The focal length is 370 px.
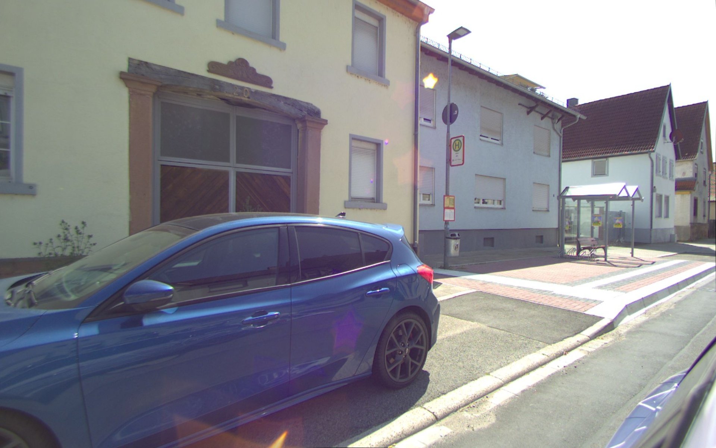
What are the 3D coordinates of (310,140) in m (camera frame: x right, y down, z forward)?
(-0.89, -1.60, 7.73)

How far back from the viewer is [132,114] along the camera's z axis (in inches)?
227

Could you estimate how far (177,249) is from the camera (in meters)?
2.16

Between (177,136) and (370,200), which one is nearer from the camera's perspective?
(177,136)

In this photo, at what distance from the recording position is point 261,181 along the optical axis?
7463mm

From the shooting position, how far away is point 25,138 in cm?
497

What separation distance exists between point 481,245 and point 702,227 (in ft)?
105

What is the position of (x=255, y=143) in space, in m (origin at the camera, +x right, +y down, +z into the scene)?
(-1.95, -1.47, 7.36)

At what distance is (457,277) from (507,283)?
44.1 inches

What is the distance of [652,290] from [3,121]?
437 inches

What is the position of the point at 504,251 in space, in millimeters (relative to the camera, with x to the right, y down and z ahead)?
(6169, 1238, 15115)

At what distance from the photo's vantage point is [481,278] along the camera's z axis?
27.2 feet

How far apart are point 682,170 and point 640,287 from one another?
3545 cm

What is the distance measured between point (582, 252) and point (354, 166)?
39.2 feet

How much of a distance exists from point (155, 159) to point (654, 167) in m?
28.7

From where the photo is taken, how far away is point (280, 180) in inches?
305

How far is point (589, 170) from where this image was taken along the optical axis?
26.9 meters

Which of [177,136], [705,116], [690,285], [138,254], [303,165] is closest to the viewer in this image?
[138,254]

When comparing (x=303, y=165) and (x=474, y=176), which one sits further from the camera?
(x=474, y=176)

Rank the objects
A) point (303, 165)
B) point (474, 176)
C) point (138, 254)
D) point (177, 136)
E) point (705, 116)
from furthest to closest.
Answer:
point (705, 116), point (474, 176), point (303, 165), point (177, 136), point (138, 254)

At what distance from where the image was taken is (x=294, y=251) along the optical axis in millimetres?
2623

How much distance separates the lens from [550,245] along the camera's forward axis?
1913 cm

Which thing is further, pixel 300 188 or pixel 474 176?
pixel 474 176
